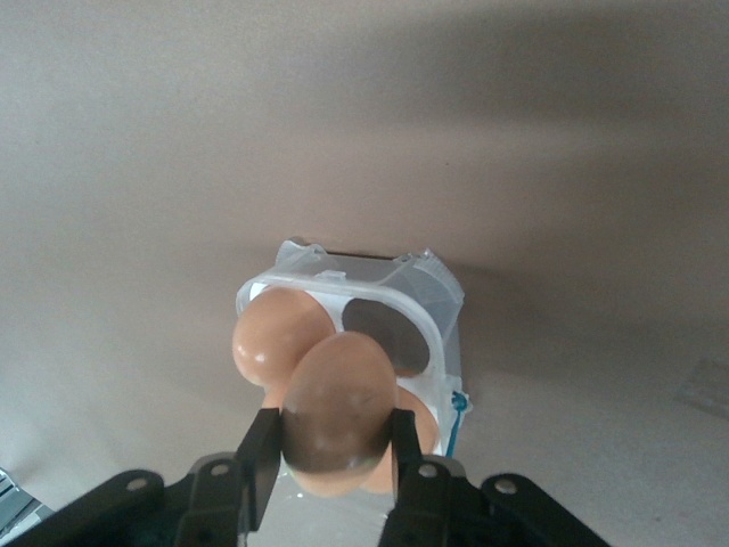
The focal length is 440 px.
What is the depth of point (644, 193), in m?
0.14
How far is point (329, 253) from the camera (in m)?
0.22
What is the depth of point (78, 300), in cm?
38.5
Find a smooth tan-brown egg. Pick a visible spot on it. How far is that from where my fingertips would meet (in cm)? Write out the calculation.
Where the fingertips would meet: pixel (338, 435), depth ~ 16.4 cm
Smooth tan-brown egg: pixel (285, 321), depth ~ 18.5 cm
Forward = object depth - fingertip depth = 18.5 - 16.4 = 2.1 cm
Right of the fingertips ~ -2.4 cm
Down from the fingertips ~ -4.0 cm
Straight-line distance = sqrt(forward**2 + right**2 + down**2) = sqrt(2.1**2 + (-2.4)**2 + (-4.0)**2) = 5.1 cm
